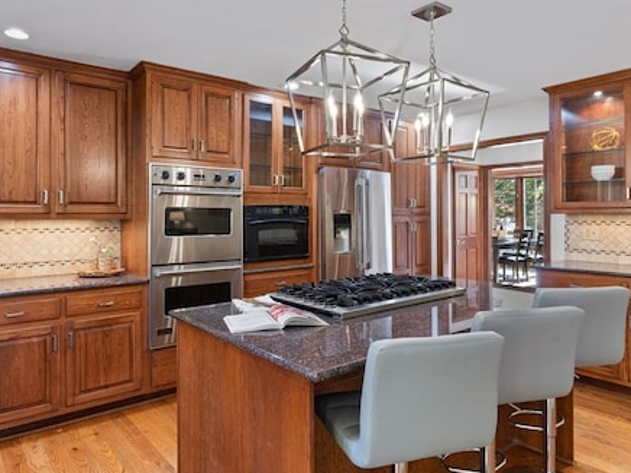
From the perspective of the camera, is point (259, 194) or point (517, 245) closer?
point (259, 194)

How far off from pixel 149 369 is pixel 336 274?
1779 mm

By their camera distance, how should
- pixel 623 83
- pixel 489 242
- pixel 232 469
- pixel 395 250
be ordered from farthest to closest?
pixel 489 242 > pixel 395 250 > pixel 623 83 > pixel 232 469

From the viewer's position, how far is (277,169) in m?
3.94

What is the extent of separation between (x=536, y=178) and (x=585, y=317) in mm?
7014

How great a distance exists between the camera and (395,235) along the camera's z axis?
491 cm

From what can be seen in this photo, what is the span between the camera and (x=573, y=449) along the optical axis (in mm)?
2696

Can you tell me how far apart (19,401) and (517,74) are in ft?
13.6

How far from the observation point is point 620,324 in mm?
2237

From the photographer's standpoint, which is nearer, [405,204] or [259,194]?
[259,194]

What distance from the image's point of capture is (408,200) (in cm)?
506

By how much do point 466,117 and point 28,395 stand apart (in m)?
4.77

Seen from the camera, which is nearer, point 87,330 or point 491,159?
point 87,330

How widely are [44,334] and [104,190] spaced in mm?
1084

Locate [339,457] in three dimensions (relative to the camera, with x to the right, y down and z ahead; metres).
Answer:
(0.08, 0.82, 1.76)

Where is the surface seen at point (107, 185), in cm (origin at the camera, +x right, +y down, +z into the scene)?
(-153, -37, 334)

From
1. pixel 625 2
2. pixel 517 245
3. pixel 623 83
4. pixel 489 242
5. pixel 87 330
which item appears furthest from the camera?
pixel 517 245

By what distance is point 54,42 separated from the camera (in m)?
2.78

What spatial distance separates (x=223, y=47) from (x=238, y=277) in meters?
1.70

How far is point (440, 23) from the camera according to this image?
2.66 m

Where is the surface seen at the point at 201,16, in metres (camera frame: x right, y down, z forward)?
(-0.62, -1.20, 2.48)

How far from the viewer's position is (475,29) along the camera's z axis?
2.77 m

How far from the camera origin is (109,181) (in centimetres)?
334
